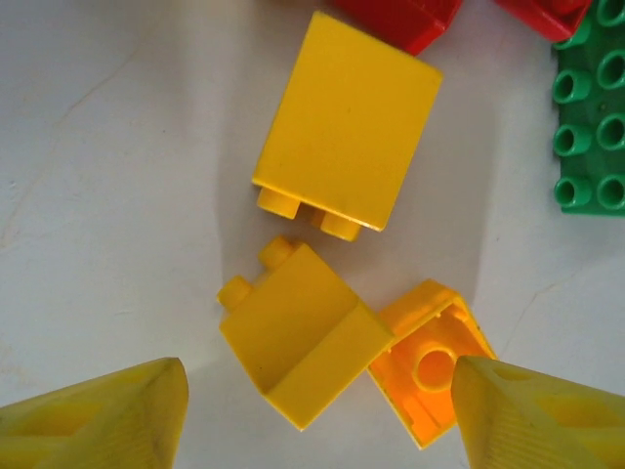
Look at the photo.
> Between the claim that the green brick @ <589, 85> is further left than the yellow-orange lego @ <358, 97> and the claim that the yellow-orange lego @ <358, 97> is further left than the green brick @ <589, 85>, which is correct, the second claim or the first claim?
The second claim
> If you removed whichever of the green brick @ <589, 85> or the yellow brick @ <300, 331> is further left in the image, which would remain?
The green brick
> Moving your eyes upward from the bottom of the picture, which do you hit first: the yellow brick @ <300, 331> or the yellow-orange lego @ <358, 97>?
The yellow brick
